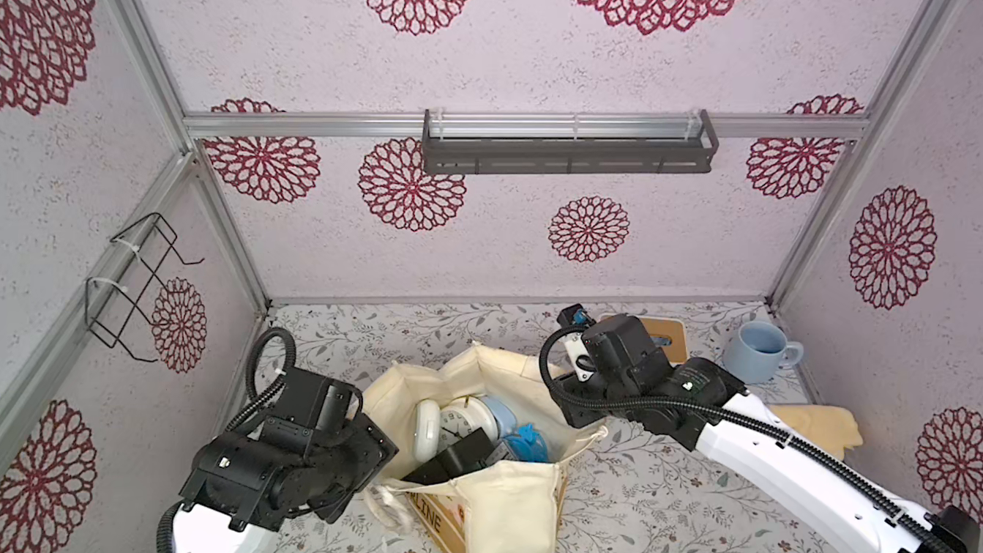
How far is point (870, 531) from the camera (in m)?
0.43
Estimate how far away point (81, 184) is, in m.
0.73
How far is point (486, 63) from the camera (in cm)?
88.0
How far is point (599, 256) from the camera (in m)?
1.20
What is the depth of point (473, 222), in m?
1.12
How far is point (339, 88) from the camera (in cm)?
90.9
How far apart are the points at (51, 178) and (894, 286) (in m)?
1.26
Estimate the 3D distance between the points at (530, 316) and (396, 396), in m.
0.50
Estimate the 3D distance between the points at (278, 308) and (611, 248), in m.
0.76
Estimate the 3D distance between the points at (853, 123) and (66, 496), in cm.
134.7
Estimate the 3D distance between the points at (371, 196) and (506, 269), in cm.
33.1
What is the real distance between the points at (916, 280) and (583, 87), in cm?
62.7
